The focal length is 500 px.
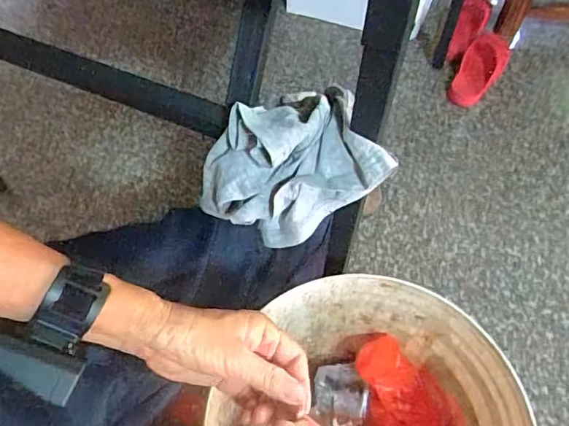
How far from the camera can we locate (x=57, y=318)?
0.33 m

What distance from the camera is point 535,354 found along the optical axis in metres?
0.80

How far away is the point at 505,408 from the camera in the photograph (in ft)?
1.54

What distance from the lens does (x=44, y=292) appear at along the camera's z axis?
0.33 meters

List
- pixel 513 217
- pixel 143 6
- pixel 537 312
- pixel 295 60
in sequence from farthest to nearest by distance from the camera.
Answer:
pixel 143 6 → pixel 295 60 → pixel 513 217 → pixel 537 312

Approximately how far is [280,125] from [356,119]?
6.2 centimetres

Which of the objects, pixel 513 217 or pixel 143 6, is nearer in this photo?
pixel 513 217

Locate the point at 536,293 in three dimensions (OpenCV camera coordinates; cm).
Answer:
(43.1, 13.8, 84.8)

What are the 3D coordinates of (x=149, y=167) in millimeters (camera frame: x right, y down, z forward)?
(-276, -93, 1017)

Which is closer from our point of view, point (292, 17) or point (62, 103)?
point (62, 103)

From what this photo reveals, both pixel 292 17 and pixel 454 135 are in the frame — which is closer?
pixel 454 135

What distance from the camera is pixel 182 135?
1.04 metres

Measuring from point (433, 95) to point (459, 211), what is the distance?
296 mm

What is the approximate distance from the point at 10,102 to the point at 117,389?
0.96 m

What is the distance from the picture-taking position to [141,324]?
349 mm

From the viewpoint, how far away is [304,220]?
0.45 metres

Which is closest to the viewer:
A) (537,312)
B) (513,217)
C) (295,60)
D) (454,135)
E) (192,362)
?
(192,362)

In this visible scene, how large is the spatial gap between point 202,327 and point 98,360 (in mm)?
89

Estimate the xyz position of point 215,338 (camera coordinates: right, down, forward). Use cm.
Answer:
(-5.0, 9.1, 36.1)

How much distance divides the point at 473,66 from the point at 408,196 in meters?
0.33

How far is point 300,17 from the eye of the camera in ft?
4.04

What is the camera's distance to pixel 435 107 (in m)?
1.06

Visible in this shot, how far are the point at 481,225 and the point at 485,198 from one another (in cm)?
6.2
